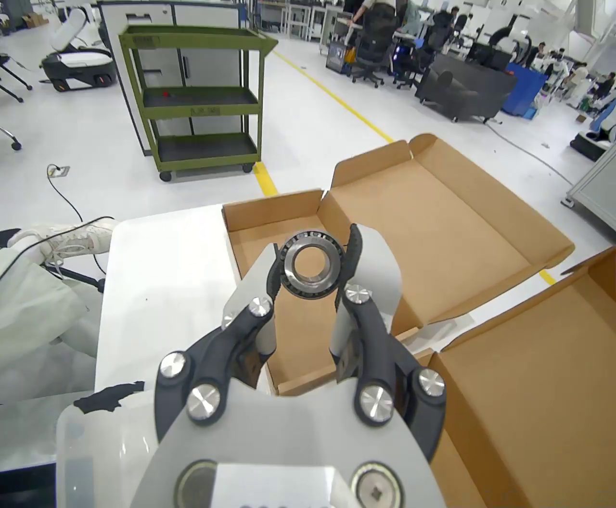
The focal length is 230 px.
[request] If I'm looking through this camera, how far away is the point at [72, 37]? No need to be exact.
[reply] ~1.9 metres
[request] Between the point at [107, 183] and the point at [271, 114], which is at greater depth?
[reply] the point at [271, 114]
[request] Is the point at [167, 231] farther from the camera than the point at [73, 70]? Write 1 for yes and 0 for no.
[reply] 0
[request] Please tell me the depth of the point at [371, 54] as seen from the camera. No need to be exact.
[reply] ~2.7 metres
